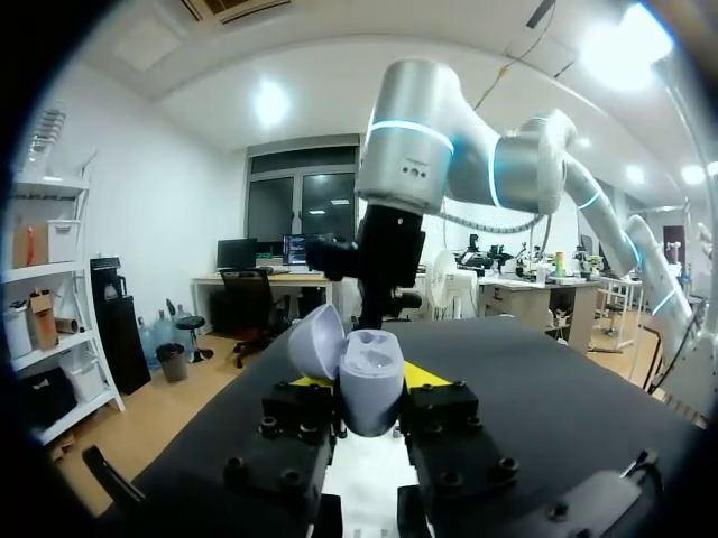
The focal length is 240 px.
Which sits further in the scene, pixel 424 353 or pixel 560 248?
pixel 560 248

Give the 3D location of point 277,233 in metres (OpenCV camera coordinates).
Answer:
(-1.253, -0.554, 3.019)

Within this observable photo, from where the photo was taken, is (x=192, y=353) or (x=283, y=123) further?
(x=283, y=123)

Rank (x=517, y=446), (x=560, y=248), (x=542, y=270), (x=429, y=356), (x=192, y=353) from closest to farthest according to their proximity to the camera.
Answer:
(x=517, y=446), (x=429, y=356), (x=542, y=270), (x=192, y=353), (x=560, y=248)

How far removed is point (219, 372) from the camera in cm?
155.6

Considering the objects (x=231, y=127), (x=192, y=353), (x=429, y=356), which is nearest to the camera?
(x=429, y=356)

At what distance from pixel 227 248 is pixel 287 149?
5.072 feet

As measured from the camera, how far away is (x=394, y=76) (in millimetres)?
199

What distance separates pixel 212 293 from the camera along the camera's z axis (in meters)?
2.466

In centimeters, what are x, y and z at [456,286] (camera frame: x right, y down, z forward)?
(44.0, 6.2, 114.9)

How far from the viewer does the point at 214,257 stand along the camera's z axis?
2542 millimetres

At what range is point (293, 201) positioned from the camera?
2962 millimetres

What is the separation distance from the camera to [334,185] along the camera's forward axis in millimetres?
2918

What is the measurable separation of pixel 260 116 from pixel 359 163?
1.397 meters

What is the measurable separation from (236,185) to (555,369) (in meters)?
3.689

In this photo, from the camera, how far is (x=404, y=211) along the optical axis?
0.730 feet

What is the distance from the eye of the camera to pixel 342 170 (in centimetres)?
287.4

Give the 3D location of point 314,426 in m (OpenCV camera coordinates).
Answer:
(-0.019, 0.052, 0.067)

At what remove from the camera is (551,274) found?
1.525 meters

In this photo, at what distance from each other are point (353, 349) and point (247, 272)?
6.048 ft

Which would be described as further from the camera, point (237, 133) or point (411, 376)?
point (237, 133)

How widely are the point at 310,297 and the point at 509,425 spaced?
210.9cm

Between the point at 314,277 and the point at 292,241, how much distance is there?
53.6 cm
